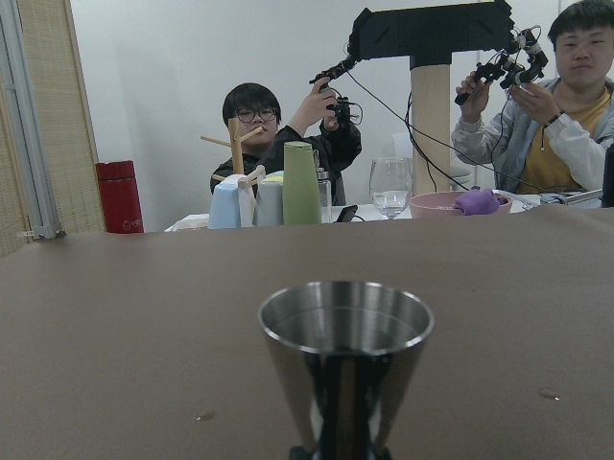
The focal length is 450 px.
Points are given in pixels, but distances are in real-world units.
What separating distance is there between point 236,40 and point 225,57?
0.357 feet

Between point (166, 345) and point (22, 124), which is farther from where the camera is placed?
point (22, 124)

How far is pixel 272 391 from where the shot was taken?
290 mm

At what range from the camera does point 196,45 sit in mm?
2465

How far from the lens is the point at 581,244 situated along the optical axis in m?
0.53

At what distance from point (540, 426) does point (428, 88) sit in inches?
44.97

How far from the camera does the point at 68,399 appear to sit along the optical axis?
29.7 centimetres

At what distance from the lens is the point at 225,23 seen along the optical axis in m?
2.43

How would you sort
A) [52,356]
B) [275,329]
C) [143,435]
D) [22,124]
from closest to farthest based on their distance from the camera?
[275,329] < [143,435] < [52,356] < [22,124]

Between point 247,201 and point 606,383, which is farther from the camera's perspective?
point 247,201

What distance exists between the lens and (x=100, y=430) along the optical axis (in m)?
0.26

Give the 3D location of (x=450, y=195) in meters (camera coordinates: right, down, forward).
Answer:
(0.311, -0.082, 0.971)

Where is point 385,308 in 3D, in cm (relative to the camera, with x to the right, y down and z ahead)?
(2.6, 2.5, 14.9)

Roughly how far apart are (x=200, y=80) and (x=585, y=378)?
8.360 ft

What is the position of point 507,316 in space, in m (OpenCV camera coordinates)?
(0.165, 0.070, 0.369)

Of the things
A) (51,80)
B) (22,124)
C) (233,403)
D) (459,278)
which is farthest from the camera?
(51,80)

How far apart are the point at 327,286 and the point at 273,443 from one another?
0.13m

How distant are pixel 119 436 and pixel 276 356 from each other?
17.8 cm

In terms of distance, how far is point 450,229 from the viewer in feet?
2.11

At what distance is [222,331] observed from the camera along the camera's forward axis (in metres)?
0.38

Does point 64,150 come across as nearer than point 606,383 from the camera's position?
No

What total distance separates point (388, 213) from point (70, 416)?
2.041 ft

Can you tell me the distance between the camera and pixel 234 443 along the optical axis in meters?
0.25
